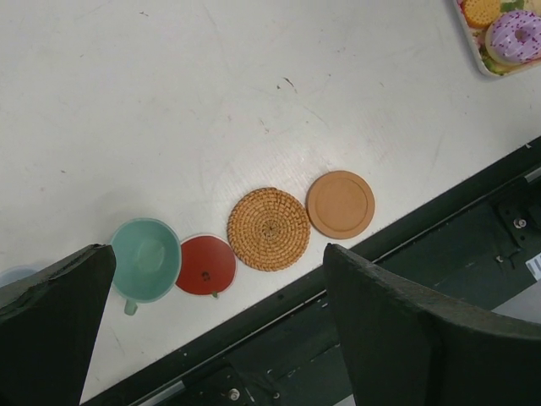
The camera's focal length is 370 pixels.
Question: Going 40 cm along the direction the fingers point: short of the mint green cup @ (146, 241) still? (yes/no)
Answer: No.

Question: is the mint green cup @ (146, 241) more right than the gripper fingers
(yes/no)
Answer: No.

